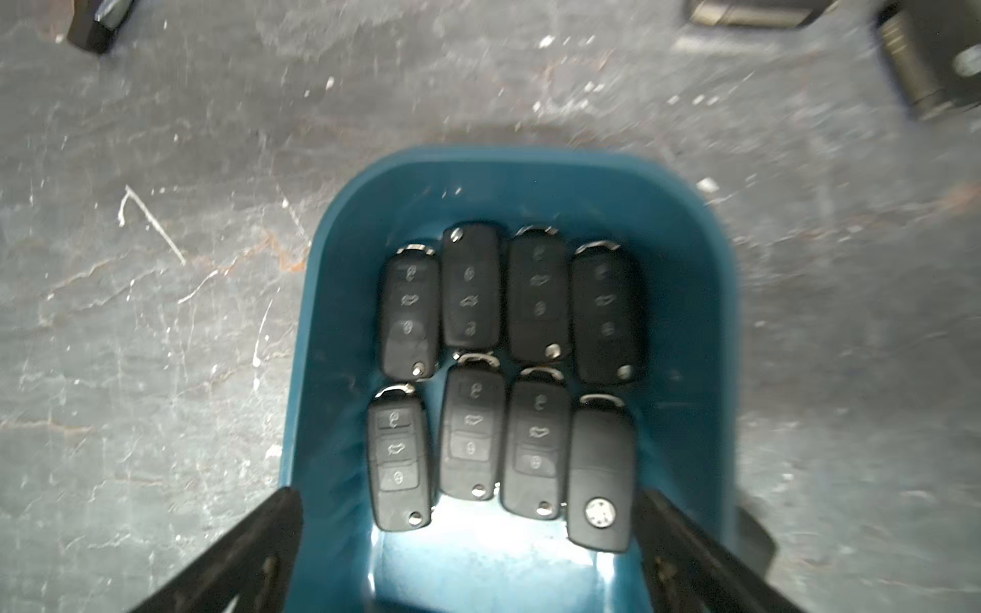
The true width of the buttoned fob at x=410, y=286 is 3.1 cm.
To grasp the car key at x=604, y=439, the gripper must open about 3.1 cm.
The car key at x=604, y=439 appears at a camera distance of 16.7 cm.
